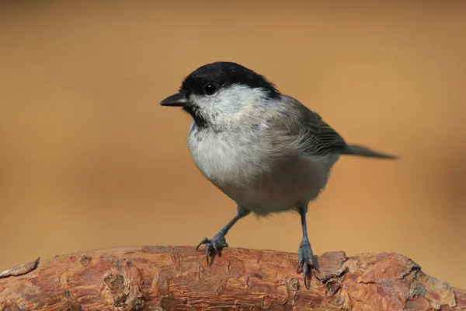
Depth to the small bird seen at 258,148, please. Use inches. 10.4in
